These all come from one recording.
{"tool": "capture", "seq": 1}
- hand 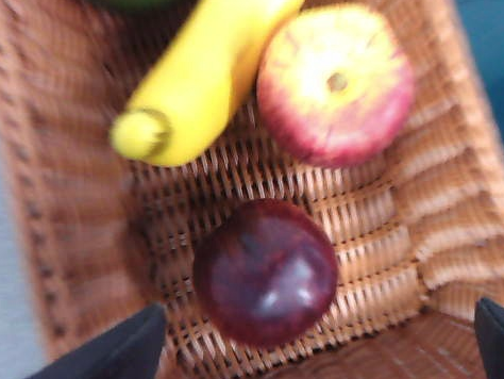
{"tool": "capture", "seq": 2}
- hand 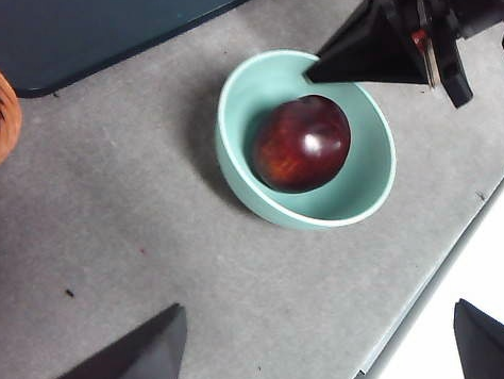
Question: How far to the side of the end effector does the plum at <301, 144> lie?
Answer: left by 13mm

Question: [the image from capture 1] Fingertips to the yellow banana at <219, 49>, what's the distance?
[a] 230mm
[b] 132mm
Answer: [b]

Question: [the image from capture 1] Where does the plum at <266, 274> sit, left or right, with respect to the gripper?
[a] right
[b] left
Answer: [b]

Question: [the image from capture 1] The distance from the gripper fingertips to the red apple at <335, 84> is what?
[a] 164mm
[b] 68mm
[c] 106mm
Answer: [c]

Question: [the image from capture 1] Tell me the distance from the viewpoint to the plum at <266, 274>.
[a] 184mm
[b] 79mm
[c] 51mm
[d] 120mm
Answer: [a]

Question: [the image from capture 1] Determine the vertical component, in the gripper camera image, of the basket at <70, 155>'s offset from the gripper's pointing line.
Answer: up by 17mm

